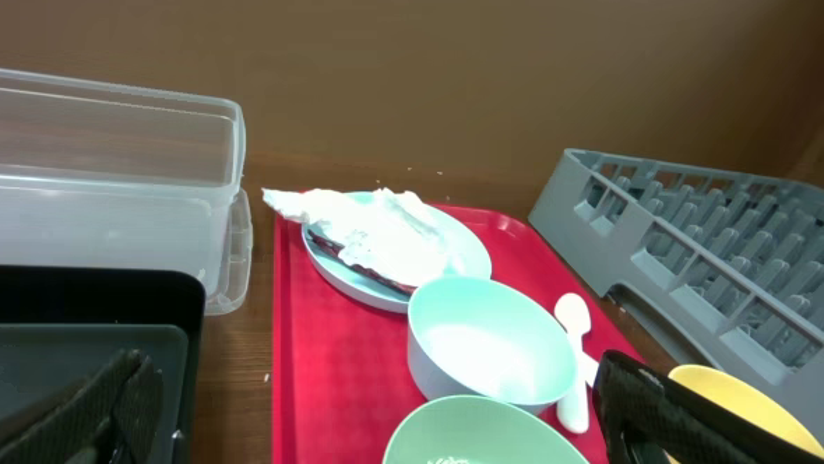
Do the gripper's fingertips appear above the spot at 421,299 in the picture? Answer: no
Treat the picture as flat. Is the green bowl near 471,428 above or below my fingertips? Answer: below
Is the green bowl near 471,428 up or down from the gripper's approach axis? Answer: down
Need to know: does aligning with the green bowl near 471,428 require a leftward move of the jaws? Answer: no
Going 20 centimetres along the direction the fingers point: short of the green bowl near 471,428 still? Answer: no
